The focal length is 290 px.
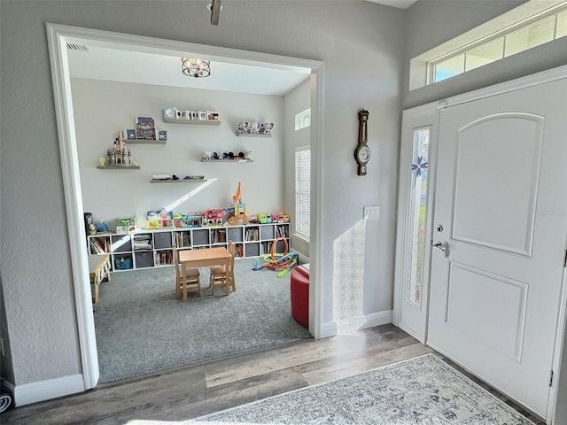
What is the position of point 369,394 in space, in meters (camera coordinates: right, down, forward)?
(0.60, 1.26, 1.98)

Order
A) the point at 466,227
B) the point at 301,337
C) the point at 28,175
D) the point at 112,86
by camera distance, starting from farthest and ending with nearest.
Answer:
the point at 112,86 → the point at 301,337 → the point at 466,227 → the point at 28,175

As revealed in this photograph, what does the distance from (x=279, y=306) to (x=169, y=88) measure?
13.5 ft

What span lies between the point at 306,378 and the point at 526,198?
75.9 inches

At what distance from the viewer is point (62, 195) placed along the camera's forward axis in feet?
6.14

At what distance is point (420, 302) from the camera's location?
261 centimetres

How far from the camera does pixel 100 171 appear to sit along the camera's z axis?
188 inches

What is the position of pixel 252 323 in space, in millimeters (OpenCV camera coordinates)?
(-327, 1156, 2977)

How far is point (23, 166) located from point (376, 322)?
311 cm

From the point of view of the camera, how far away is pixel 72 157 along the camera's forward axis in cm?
188

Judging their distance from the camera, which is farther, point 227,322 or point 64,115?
point 227,322

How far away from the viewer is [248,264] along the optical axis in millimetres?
5105

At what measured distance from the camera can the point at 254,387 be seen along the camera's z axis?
81.3 inches

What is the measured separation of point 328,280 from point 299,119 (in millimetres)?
3393

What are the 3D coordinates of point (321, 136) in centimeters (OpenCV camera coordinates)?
(32, -65, 245)

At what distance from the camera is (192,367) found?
2285mm

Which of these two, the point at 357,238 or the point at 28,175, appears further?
the point at 357,238

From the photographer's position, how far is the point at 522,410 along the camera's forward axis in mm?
1830

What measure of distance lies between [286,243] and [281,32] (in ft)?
12.7

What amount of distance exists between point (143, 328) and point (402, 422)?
2428 millimetres

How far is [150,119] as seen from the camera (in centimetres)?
485

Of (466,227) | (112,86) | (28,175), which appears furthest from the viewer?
(112,86)

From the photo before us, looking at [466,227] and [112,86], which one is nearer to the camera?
[466,227]
